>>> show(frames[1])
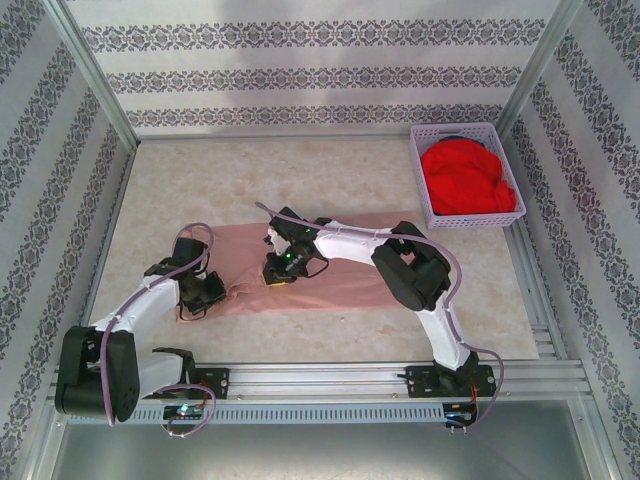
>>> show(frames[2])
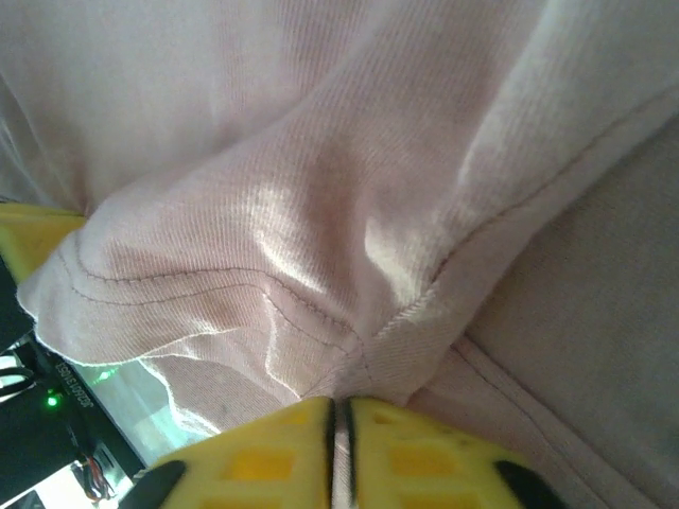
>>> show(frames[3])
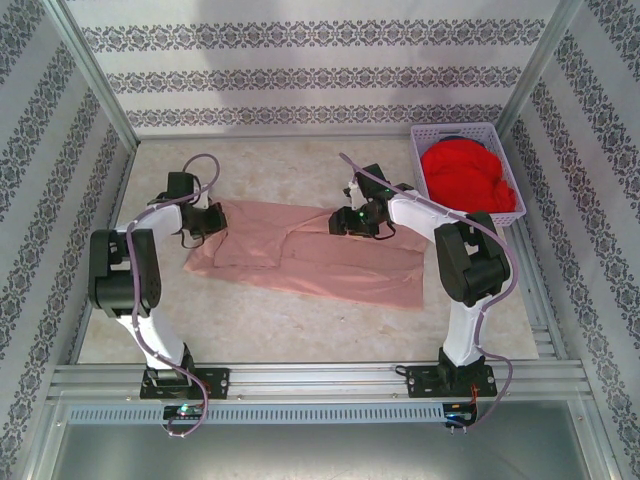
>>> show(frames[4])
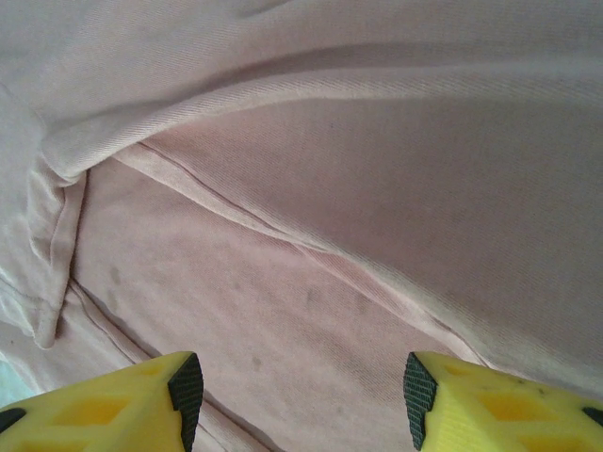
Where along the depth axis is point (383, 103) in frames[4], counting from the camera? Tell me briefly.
The camera is 115 millimetres from point (383, 103) in frames[4].
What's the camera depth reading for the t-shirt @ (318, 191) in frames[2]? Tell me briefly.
Its depth is about 78 millimetres.
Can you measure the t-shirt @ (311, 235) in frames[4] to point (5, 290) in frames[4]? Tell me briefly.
That's roughly 232 millimetres.
